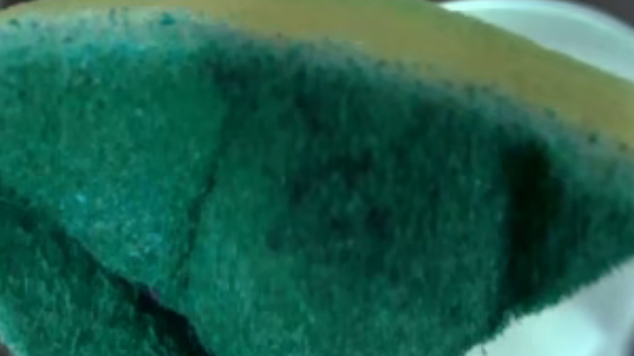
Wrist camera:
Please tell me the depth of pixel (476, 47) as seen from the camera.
around 6.9 cm

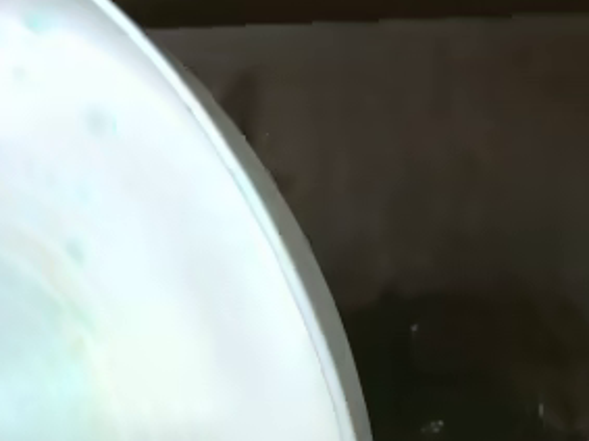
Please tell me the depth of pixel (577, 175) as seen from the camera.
around 25.1 cm

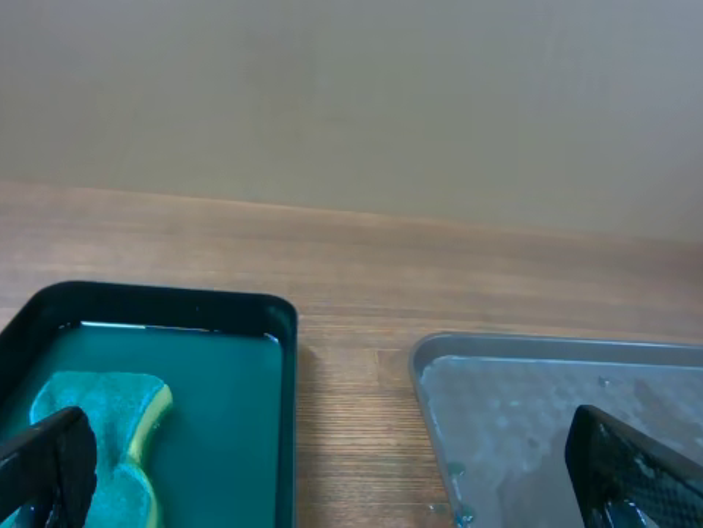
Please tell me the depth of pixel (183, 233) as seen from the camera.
around 51.8 cm

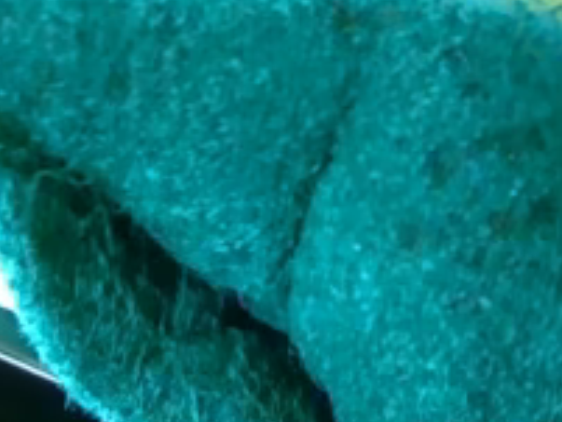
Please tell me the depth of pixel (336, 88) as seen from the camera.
around 6.3 cm

